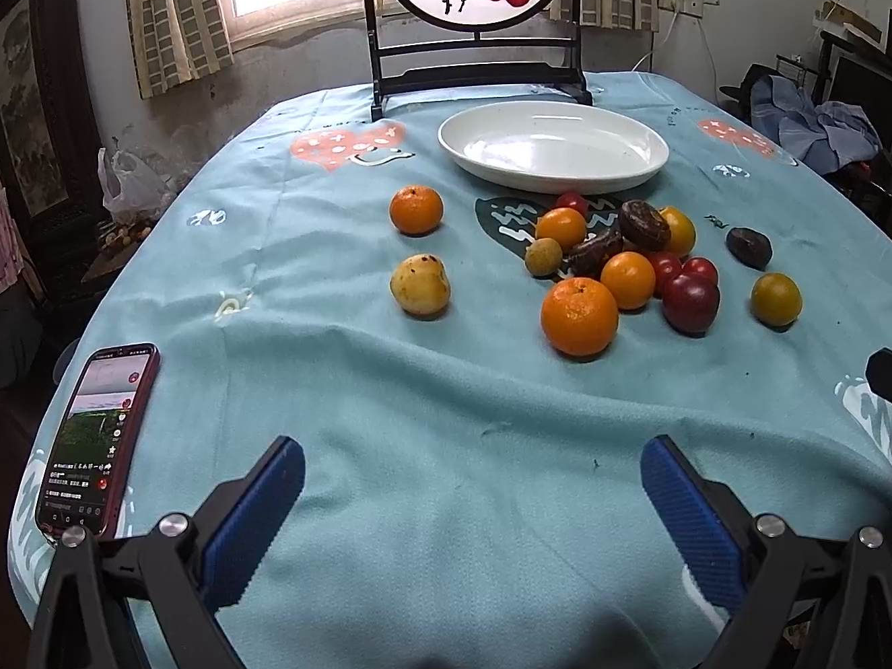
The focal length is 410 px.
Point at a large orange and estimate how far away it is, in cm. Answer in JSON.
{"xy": [578, 316], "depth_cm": 22.2}
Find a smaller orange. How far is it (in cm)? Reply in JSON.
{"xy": [417, 204], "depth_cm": 32.6}
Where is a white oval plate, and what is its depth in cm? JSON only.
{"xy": [540, 146], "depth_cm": 45.8}
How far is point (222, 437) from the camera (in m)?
0.203
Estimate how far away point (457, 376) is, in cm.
21.7
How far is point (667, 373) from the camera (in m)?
0.224
